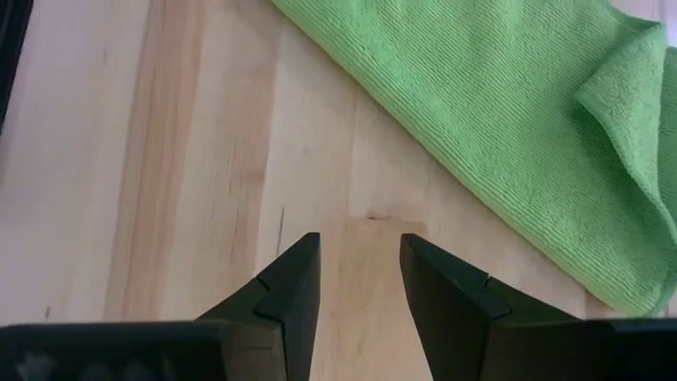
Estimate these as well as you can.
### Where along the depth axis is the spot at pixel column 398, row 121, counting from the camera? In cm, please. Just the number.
18.8

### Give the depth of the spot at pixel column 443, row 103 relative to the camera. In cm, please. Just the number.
19.4

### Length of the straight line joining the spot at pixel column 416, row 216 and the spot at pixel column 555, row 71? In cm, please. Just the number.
12.2

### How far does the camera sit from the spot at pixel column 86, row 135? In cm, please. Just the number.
18.5

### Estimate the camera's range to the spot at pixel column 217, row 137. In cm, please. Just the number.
18.8

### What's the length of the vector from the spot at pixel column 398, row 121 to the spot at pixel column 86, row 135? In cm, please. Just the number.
17.0

